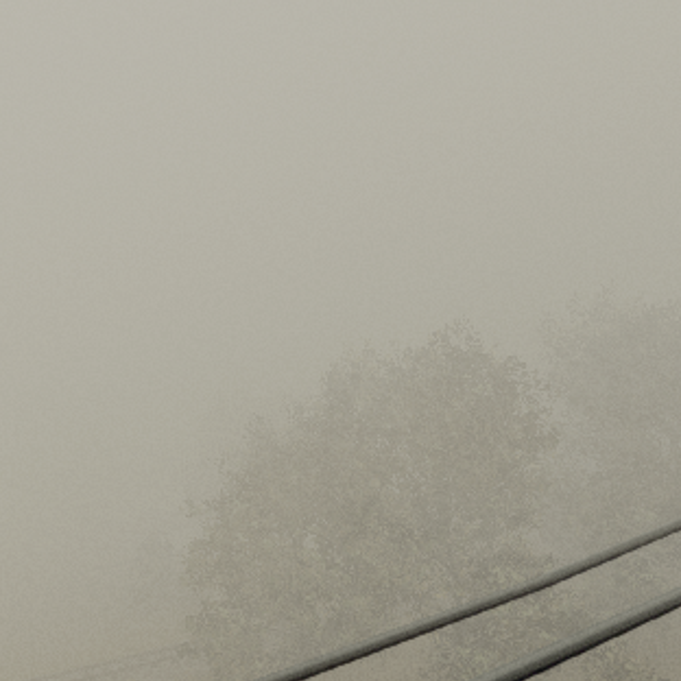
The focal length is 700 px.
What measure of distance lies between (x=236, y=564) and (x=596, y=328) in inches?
825

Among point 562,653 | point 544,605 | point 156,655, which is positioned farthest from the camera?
point 156,655

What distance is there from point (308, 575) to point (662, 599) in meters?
26.6

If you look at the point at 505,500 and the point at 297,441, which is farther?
the point at 505,500

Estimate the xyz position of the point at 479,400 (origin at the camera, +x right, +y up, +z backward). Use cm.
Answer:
(561, -223, -3087)

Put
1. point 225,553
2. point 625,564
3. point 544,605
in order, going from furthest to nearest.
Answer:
point 625,564 > point 225,553 > point 544,605

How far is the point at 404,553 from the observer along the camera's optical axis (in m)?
31.4

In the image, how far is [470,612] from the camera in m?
4.72

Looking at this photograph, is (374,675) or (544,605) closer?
(544,605)

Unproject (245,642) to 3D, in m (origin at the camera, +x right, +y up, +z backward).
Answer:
(-4.25, -12.37, -32.40)

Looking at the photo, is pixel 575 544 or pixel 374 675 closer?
pixel 374 675

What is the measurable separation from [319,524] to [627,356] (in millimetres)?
17569
